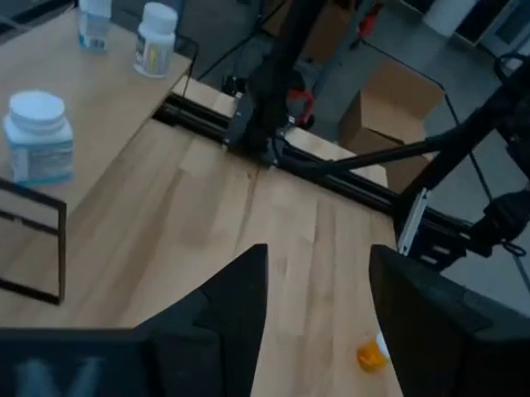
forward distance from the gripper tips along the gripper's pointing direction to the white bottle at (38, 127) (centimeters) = 20.7
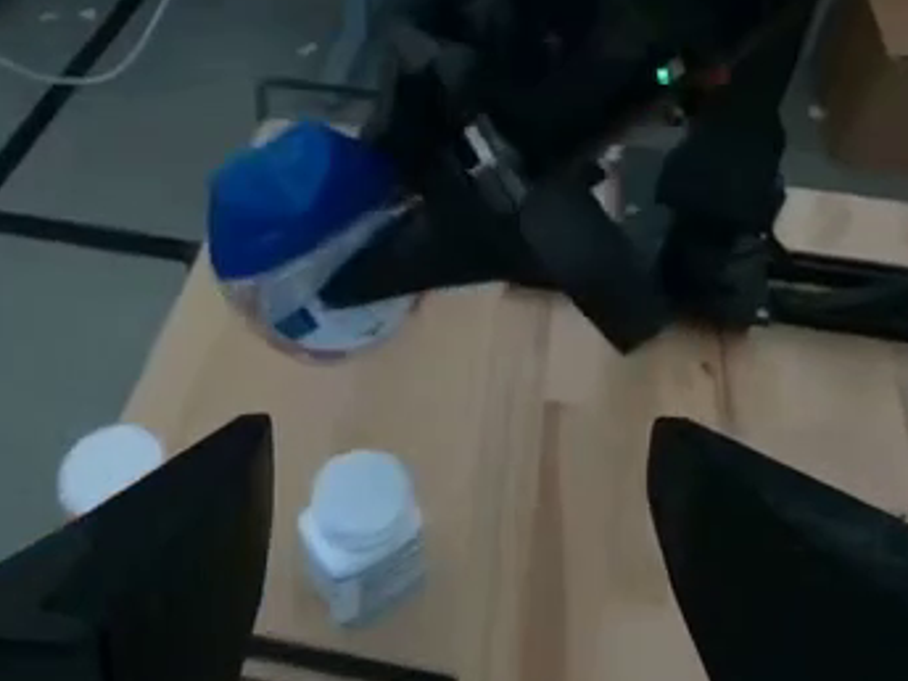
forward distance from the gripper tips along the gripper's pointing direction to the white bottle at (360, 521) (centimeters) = 19.4
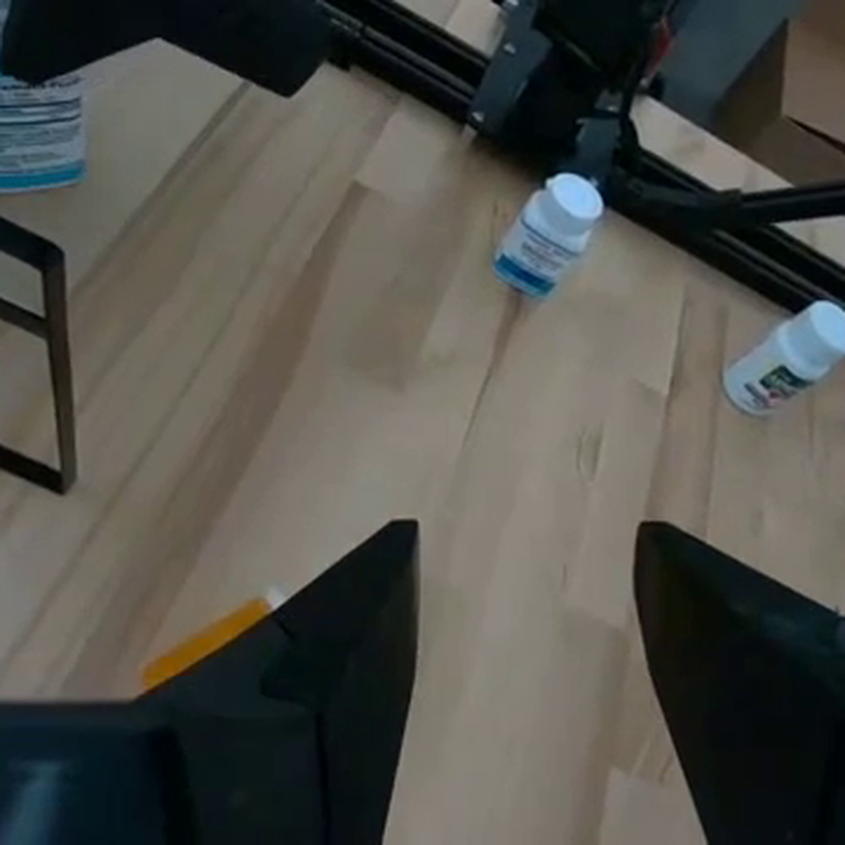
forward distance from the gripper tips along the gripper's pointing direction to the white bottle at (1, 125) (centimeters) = 16.7
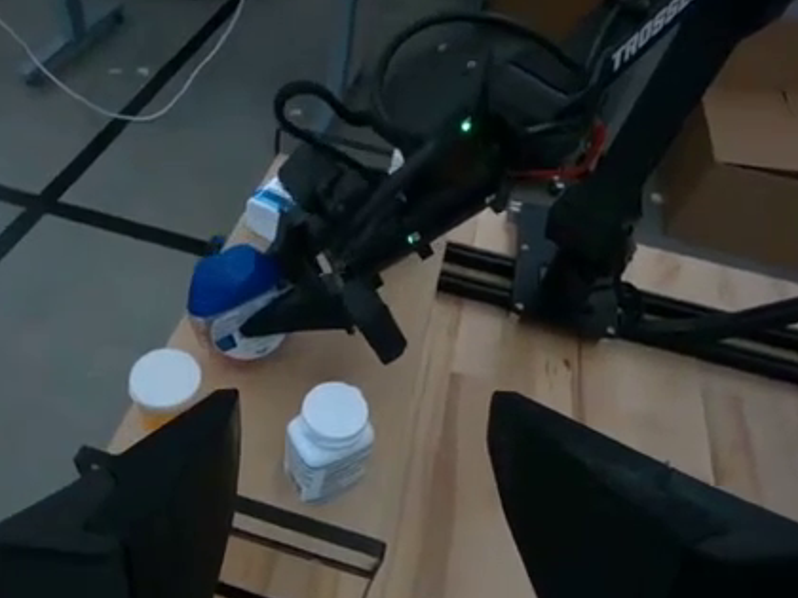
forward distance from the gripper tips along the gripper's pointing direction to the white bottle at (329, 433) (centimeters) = 21.4
